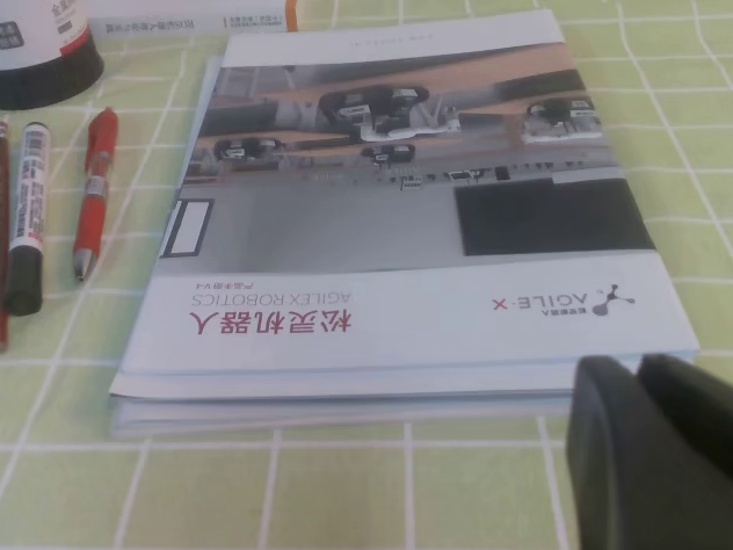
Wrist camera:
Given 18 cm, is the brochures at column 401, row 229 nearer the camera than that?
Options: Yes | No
No
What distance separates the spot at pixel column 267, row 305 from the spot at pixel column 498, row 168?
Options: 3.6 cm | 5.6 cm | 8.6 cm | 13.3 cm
13.3 cm
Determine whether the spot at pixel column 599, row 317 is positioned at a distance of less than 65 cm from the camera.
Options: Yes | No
Yes
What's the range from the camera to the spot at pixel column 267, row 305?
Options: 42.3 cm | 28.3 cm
28.3 cm
